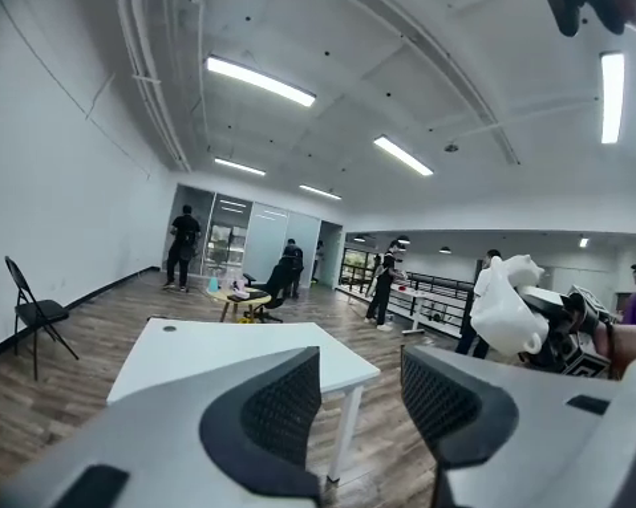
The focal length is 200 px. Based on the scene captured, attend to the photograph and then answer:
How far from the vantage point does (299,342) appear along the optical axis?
976 mm

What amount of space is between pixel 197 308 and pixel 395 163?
514.2 cm

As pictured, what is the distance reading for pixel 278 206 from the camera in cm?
616.8

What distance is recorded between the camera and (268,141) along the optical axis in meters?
4.896

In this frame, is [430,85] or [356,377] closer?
[356,377]

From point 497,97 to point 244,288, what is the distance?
389.0 centimetres

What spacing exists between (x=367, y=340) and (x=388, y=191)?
3990 millimetres

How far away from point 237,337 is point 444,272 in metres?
5.299

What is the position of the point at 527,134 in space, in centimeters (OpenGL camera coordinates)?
(314.6, 192.1, -176.1)

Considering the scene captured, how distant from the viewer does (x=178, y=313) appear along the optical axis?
273.2 centimetres

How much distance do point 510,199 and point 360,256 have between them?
4.501 metres

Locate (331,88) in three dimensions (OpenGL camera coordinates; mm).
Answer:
(98, 2623, -2641)

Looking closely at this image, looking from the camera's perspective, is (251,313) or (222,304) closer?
(251,313)

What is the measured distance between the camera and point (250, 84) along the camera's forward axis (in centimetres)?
284.6

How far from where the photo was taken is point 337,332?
3.133 m

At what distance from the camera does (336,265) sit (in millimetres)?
6285

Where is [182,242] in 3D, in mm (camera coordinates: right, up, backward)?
(-2777, 231, -3872)

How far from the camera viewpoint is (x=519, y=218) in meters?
2.350

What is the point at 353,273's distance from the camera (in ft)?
19.974

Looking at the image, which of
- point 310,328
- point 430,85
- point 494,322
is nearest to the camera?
point 494,322

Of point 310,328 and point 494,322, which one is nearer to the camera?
point 494,322

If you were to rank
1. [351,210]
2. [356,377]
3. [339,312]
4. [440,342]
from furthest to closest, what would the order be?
[351,210]
[339,312]
[440,342]
[356,377]

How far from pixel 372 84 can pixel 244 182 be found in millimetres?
4479
